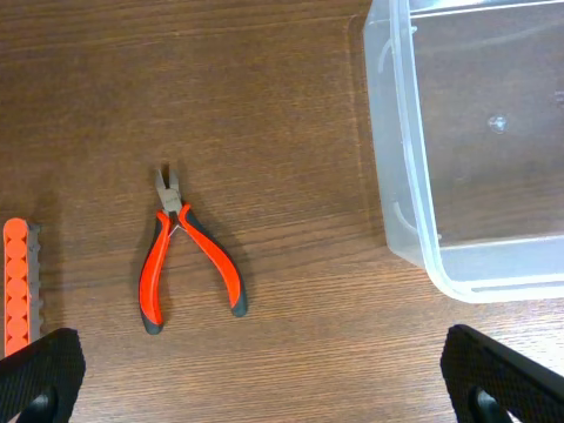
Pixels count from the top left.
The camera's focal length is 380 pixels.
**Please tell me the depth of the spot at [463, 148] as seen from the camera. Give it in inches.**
10.5

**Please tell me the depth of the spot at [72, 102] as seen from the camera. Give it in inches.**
10.3

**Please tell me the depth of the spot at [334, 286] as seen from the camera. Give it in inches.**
10.3

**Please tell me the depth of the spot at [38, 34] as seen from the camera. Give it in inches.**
10.3

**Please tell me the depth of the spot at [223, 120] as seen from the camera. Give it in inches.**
10.4

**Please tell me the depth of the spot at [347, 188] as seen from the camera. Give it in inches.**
10.4

